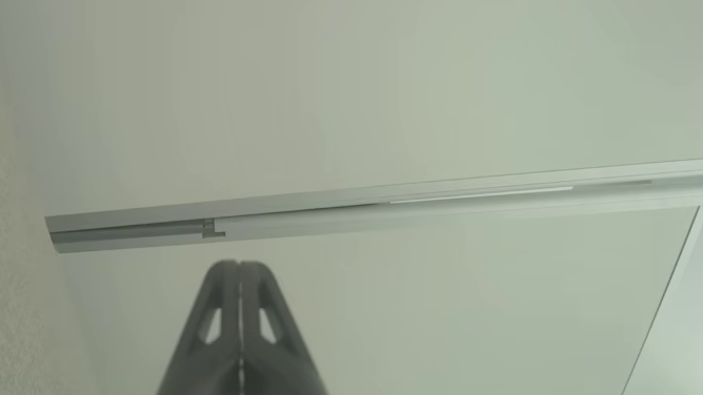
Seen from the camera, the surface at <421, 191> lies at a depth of 79.2 cm.
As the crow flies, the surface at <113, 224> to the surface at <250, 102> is 26.6 cm.
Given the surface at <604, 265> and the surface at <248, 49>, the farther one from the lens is the surface at <604, 265>.
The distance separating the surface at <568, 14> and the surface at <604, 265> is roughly 42.6 cm.
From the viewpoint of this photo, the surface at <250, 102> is 67.0 cm away.
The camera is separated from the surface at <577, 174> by 82.8 cm.
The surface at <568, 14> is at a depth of 71.7 cm.
